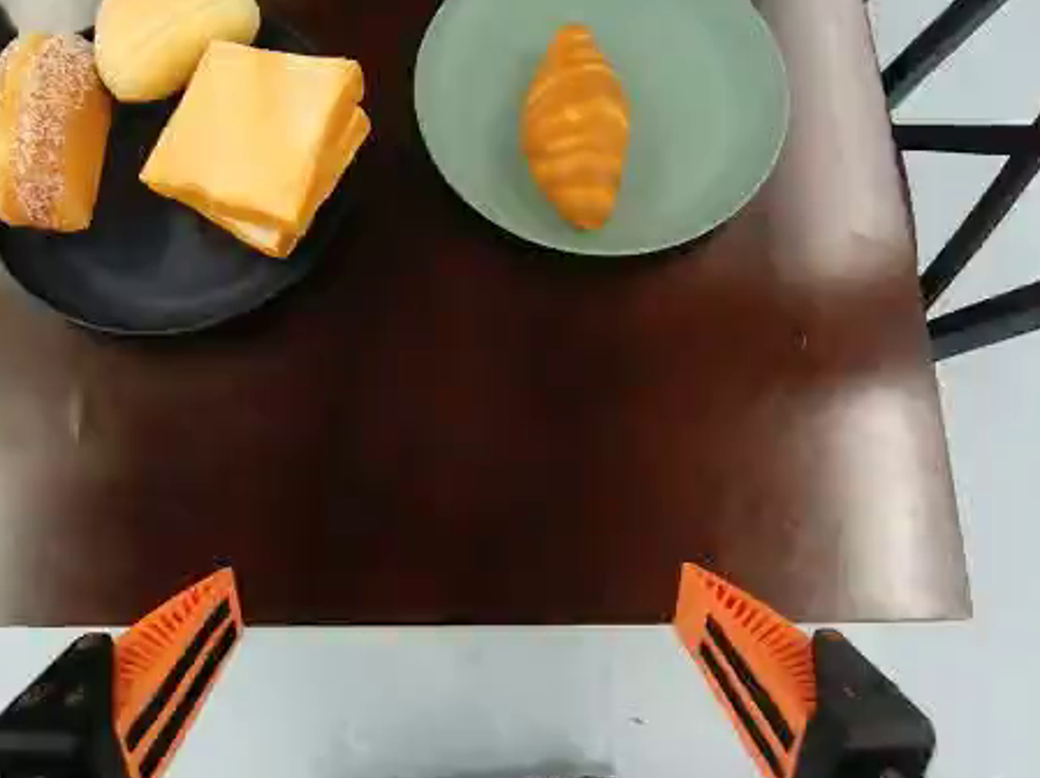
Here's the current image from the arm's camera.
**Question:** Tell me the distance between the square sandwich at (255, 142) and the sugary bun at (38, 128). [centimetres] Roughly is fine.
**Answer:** 13

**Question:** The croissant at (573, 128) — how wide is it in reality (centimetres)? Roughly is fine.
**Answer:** 7

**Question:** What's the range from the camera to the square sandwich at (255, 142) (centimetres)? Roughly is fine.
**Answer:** 34

